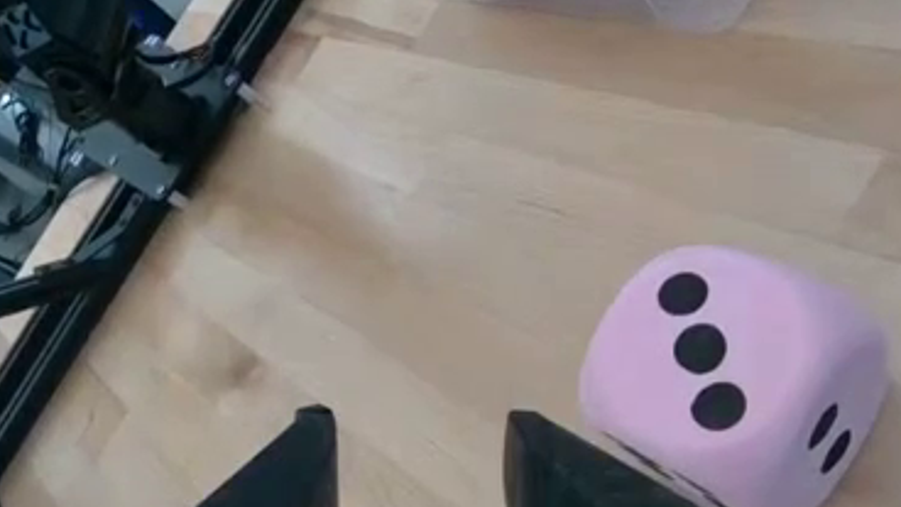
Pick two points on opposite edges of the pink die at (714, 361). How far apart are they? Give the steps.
True size ≈ 10.1 cm
Endpoints: (614, 304), (861, 445)
Size in pixels = √((861 − 614)² + (445 − 304)²) = 284 px
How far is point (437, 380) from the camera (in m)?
0.430
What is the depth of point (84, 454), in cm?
60.7
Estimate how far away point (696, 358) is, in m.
0.267
